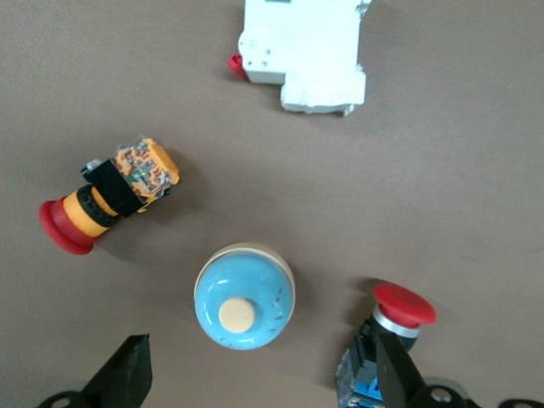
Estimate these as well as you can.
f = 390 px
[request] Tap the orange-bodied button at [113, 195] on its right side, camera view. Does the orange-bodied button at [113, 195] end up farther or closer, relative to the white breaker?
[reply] Farther.
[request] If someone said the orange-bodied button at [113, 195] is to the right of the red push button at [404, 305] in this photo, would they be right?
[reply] No.
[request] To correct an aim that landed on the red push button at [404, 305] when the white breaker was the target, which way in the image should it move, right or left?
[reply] Left.
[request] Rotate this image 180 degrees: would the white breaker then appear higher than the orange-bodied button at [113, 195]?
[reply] No.
